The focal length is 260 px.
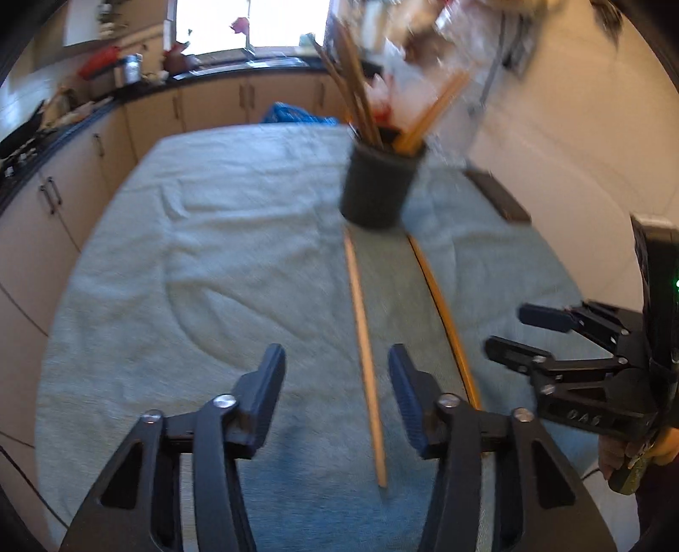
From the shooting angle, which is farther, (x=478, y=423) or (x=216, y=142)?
(x=216, y=142)

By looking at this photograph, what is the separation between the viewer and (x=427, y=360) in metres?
0.196

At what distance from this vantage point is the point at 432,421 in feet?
0.232

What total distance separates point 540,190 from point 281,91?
126.3cm

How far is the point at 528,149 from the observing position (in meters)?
0.449

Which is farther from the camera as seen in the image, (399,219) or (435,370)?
(399,219)

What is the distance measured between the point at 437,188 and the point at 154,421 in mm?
440

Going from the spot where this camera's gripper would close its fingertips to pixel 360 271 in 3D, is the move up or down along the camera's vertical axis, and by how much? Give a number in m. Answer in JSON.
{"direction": "up", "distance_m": 0.046}

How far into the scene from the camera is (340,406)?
165 millimetres

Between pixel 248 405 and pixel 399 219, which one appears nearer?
pixel 248 405

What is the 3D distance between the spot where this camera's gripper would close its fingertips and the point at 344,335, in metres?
0.072

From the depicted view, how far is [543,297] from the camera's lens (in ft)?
0.865

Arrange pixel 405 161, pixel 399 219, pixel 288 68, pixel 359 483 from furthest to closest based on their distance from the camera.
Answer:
pixel 288 68 → pixel 399 219 → pixel 405 161 → pixel 359 483

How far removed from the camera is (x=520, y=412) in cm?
6.5

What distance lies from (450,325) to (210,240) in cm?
24.8

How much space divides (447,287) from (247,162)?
334 mm

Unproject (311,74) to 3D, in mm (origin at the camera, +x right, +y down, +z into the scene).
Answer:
(-135, -1079, 1029)

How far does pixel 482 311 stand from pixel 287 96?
1396 millimetres

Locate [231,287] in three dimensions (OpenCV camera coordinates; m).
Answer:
(-0.092, 0.004, 0.213)

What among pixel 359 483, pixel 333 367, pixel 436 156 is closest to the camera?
pixel 359 483

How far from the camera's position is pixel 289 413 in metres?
0.157

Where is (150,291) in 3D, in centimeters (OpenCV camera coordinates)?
(-17.3, 0.7, 19.6)

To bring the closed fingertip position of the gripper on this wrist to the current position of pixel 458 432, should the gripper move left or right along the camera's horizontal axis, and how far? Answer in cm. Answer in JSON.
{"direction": "right", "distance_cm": 3.5}

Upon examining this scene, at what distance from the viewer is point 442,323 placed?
220 mm

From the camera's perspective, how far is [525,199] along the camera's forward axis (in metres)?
0.501

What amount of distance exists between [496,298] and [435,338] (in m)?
0.106

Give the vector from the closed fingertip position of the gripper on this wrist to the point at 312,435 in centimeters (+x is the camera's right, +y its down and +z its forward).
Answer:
(-1.6, 6.5, 2.0)
